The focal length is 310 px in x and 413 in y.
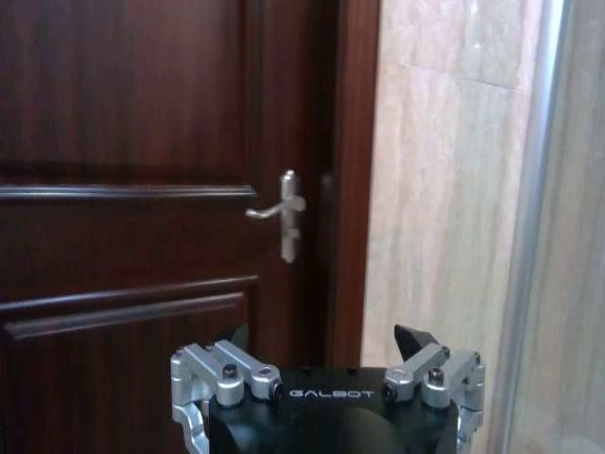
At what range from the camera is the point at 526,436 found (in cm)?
86.3

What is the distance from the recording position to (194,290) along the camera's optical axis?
24.84 inches

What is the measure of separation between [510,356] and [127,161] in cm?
101.9

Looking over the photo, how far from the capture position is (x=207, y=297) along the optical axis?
2.114 ft

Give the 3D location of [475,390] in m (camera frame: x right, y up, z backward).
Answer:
(0.083, -0.060, -0.154)

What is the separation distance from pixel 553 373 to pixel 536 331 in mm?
83

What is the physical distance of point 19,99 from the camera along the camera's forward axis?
0.485m

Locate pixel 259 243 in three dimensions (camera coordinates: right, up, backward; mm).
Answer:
(-107, -20, -674)

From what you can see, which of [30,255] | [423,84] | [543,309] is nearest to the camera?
[30,255]

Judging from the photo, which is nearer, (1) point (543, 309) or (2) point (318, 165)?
(2) point (318, 165)

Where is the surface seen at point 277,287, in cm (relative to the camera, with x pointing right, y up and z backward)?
(-7.1, -9.6, -70.5)

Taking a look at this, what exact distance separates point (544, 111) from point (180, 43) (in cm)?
88.3

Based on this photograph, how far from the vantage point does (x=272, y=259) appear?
69.1 cm

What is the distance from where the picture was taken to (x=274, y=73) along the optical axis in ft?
2.103

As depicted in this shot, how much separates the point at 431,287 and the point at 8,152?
33.67 inches

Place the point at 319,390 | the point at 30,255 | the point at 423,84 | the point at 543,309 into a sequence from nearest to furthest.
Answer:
the point at 319,390
the point at 30,255
the point at 423,84
the point at 543,309

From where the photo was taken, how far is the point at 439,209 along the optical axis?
0.741 m

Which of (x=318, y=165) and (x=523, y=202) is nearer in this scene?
(x=318, y=165)

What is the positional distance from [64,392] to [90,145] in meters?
0.342

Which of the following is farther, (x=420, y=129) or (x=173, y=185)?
(x=420, y=129)

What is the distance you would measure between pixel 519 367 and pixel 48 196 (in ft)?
3.720

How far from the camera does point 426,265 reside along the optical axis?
0.747m

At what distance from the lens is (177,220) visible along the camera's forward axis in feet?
1.966
